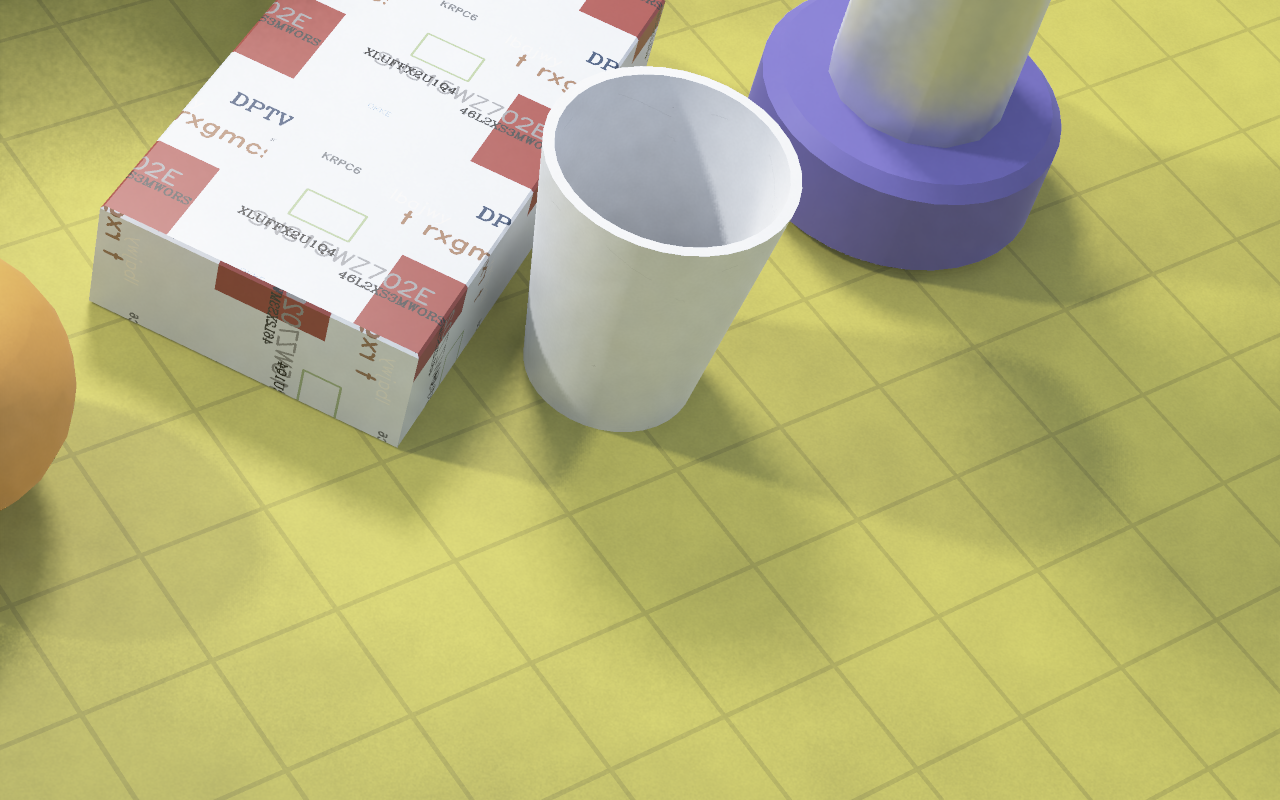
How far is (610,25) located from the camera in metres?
0.86

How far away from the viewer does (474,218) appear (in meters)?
0.80

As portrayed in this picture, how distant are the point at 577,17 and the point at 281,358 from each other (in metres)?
0.14

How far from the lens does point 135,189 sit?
30.86 inches

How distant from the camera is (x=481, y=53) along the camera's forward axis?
846 millimetres

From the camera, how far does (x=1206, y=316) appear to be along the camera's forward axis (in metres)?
0.89

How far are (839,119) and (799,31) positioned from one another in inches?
1.43

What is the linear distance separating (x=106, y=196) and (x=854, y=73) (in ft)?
0.69

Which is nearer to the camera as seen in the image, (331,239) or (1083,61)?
(331,239)

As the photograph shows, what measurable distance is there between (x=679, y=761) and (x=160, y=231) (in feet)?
0.62

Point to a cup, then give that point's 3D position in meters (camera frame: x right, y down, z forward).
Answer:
[628,291], at (-0.003, -0.027, 0.764)

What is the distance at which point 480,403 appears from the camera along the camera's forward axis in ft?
2.66

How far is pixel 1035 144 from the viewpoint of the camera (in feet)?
2.87

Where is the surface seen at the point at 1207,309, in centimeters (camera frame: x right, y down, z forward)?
(16.7, -2.7, 89.6)

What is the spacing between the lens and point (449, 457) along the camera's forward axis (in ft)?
2.61

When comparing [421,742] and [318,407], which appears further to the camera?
[318,407]

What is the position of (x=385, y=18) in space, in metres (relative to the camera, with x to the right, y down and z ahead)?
(-0.071, -0.106, 0.847)
